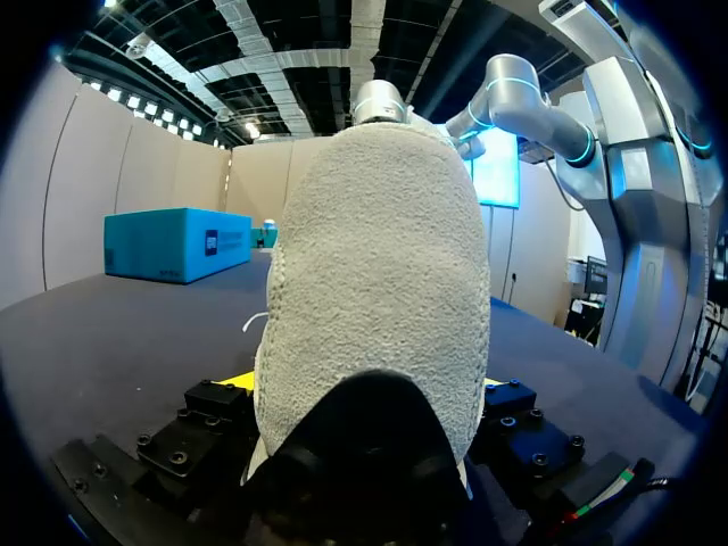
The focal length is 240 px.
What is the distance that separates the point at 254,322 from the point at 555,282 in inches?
117.62

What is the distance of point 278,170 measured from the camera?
230.1 cm

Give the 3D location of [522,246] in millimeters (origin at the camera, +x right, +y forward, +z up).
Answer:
(1697, 2124, 342)

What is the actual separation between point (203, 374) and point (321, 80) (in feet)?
17.251

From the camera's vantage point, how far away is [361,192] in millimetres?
61

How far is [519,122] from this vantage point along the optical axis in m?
0.322

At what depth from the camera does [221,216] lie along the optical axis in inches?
18.77

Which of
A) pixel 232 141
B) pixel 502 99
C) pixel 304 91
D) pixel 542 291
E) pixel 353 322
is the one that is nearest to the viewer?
pixel 353 322

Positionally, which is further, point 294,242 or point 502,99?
point 502,99

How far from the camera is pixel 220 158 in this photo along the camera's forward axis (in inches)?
87.53

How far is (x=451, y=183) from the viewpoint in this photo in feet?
0.211

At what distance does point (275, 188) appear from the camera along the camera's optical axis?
2.336m

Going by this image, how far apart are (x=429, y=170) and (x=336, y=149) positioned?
0.093 ft

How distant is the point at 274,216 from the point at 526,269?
108.48 inches

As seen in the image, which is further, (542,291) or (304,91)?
(304,91)

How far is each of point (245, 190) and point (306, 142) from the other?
2.889ft

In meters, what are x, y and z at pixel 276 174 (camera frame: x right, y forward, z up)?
(-0.919, 2.310, 1.121)

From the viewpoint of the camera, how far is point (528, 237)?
2.097 m

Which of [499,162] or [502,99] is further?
[499,162]

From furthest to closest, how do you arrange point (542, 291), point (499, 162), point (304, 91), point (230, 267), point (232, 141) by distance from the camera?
point (232, 141) → point (304, 91) → point (542, 291) → point (499, 162) → point (230, 267)

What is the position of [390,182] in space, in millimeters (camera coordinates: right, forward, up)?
(8, 62, 26)

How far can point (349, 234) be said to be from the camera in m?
0.060
